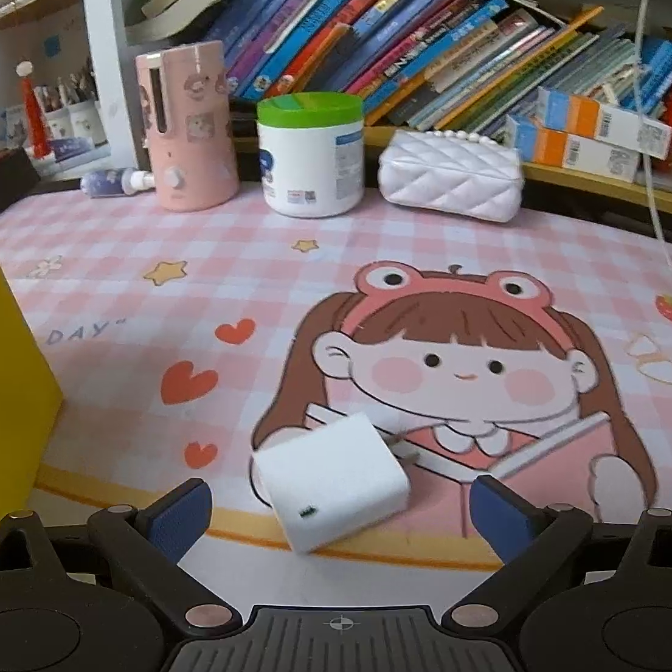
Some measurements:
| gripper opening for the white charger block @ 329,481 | 5.1 cm |
